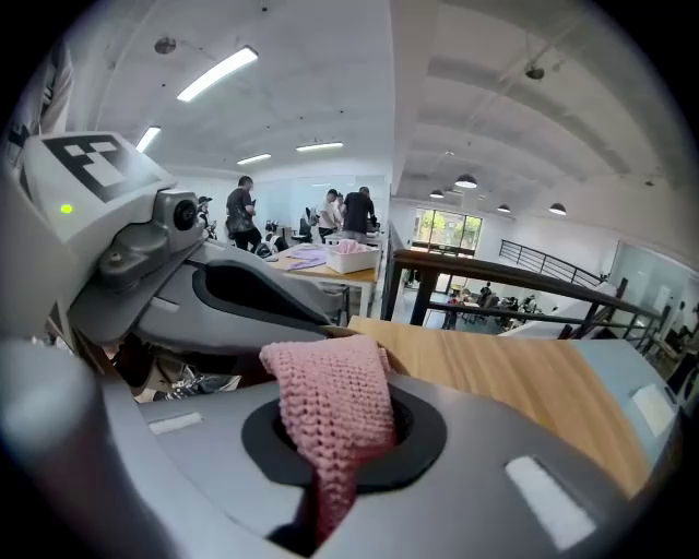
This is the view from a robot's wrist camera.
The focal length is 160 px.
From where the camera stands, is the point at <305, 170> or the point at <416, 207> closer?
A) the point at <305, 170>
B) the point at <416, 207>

A

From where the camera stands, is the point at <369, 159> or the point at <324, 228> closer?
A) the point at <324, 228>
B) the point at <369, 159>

A

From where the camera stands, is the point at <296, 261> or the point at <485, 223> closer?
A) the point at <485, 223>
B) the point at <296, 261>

B

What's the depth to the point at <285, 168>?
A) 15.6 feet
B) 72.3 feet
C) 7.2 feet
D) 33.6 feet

A

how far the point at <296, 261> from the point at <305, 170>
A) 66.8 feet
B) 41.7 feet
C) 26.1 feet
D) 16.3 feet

D

